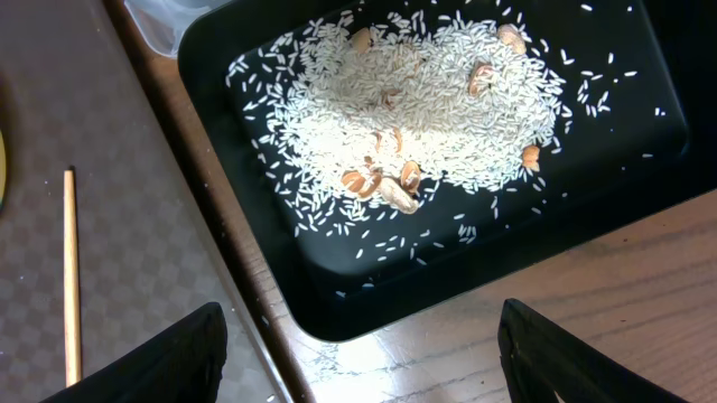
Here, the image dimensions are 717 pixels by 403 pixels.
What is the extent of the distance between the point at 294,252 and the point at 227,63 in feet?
0.40

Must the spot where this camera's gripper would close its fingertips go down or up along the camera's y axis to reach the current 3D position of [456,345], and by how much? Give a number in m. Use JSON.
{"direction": "down", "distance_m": 0.061}

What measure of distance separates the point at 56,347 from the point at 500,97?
13.02 inches

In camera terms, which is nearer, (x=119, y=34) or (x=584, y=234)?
(x=584, y=234)

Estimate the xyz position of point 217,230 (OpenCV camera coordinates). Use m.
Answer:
(-0.089, 0.020, 0.235)

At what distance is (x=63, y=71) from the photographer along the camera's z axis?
0.739 ft

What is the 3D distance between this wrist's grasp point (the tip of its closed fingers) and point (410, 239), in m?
0.14

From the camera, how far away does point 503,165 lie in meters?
0.22

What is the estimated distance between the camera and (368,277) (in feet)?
0.76

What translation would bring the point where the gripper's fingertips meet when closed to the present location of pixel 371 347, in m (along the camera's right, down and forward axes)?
(0.011, 0.063, 0.145)

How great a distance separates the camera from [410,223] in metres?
0.23

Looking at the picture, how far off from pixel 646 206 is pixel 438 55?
141mm

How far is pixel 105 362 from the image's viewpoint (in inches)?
9.55

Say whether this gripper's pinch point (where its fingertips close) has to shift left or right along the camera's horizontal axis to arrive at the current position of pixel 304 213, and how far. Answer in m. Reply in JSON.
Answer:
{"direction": "left", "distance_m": 0.032}

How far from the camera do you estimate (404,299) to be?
0.21m

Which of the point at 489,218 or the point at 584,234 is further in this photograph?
the point at 489,218

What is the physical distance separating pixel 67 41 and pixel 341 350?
26.2 cm

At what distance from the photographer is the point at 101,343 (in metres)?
0.24

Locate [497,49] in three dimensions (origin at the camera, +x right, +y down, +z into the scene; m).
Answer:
(0.085, -0.089, 0.215)

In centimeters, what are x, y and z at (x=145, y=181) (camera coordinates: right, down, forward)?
(-13.4, -1.2, 23.1)

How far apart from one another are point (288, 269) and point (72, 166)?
15.7 cm

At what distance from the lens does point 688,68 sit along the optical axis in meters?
0.21

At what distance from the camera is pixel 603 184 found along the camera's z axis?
0.22 m

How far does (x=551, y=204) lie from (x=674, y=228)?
8.1 cm
